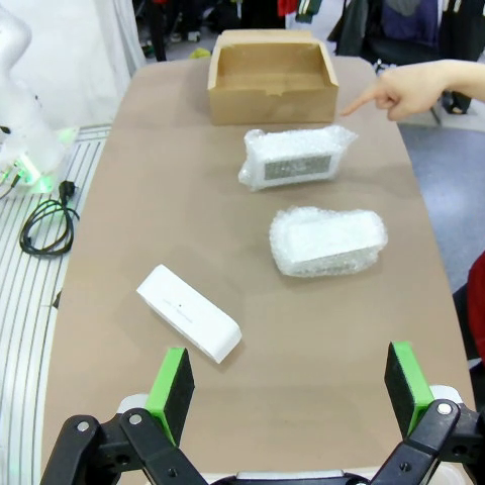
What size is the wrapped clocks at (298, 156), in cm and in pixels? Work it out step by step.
Real span ≈ 15.9 cm
Edges: (244, 160), (343, 154)
Apparent span = √((343 - 244)² + (160 - 154)²) = 99 px
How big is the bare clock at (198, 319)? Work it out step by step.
Real span ≈ 13.8 cm
Edges: (147, 277), (233, 348)
Apparent span = √((233 - 147)² + (348 - 277)²) = 112 px
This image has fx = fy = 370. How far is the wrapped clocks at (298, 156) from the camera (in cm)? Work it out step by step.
Distance from the camera = focal length · real span / apparent span = 370 · 15.9 / 99 = 59.4 cm
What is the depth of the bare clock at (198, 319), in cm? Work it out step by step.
Distance from the camera = focal length · real span / apparent span = 370 · 13.8 / 112 = 45.6 cm
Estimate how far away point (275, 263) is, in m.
0.54
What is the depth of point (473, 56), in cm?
185.2
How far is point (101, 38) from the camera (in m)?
1.43
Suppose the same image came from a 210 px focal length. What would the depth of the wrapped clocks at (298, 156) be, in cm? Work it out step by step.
Distance from the camera = focal length · real span / apparent span = 210 · 15.9 / 99 = 33.7 cm
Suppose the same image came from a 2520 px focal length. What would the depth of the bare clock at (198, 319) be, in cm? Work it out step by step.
Distance from the camera = focal length · real span / apparent span = 2520 · 13.8 / 112 = 310.5 cm
